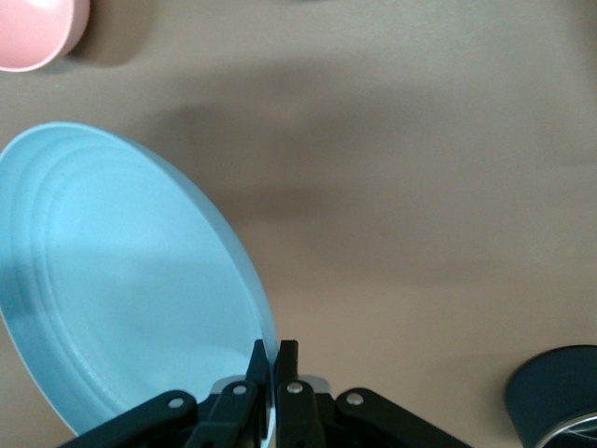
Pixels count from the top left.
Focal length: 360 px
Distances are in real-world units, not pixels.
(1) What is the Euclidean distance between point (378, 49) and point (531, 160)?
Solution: 17.3 cm
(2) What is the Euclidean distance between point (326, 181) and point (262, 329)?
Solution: 23.4 cm
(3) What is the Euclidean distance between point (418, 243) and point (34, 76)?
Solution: 41.8 cm
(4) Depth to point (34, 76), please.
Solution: 34.9 cm
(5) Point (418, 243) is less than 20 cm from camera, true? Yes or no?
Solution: No
